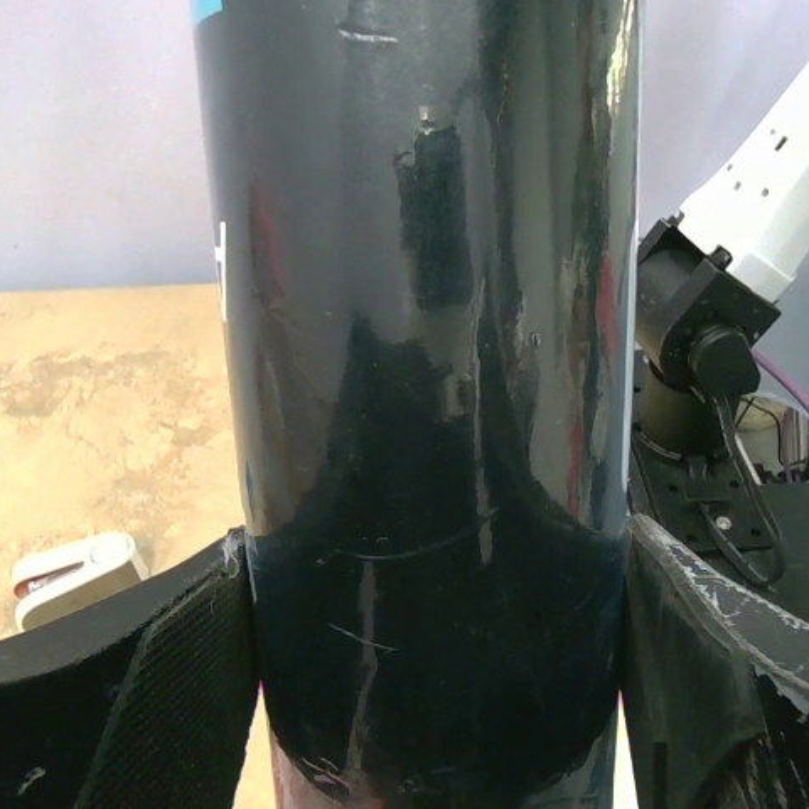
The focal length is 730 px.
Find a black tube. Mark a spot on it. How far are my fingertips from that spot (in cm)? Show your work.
Where the fingertips would meet: pixel (461, 534), depth ≈ 14.8 cm
Black tube: pixel (422, 122), depth ≈ 8.2 cm
Forward = object depth - fingertip depth = 8.2 - 14.8 = -6.6 cm
Right of the fingertips ≈ -0.1 cm
Down from the fingertips ≈ -5.8 cm
Straight-line distance = sqrt(forward^2 + right^2 + down^2) = sqrt((-6.6)^2 + (-0.1)^2 + (-5.8)^2) = 8.8 cm
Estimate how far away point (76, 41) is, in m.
0.568
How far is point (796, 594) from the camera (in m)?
0.404
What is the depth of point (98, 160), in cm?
62.8
